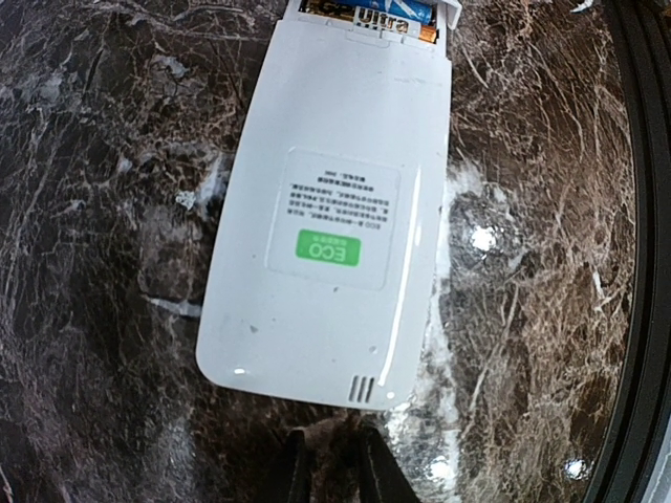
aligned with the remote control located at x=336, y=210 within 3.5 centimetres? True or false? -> false
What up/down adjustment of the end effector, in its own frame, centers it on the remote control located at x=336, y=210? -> up 6.2 centimetres
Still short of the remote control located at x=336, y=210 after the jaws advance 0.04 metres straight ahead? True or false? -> false
